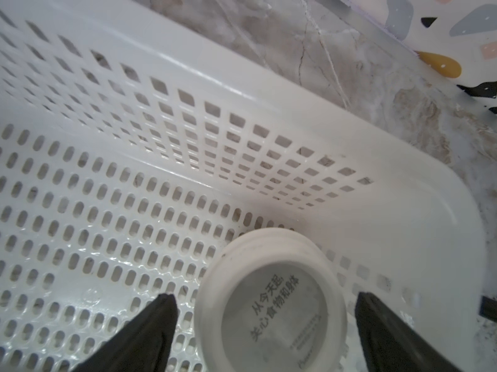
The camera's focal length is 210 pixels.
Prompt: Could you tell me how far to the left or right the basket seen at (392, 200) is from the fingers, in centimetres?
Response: 5.7 to the right

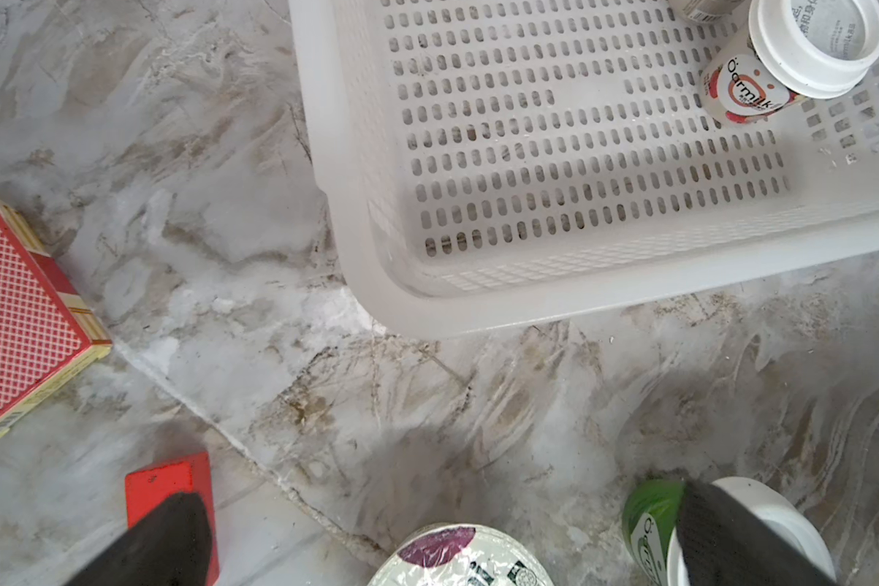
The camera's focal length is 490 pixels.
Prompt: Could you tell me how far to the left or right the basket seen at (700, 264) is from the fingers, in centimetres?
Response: 10.1 to the right

